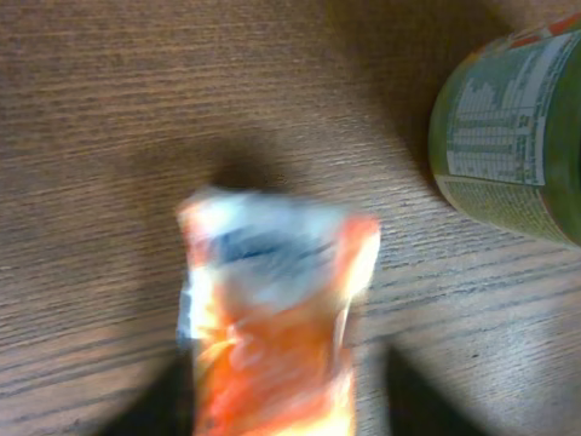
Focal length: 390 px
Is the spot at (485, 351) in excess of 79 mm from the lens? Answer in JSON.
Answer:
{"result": true}
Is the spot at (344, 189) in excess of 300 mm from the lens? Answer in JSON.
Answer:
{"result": false}
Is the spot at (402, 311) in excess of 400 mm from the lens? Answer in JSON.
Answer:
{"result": false}
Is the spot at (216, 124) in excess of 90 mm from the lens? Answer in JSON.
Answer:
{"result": true}
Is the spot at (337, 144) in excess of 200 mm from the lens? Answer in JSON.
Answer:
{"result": false}
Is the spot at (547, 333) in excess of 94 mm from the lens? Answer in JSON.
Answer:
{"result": true}
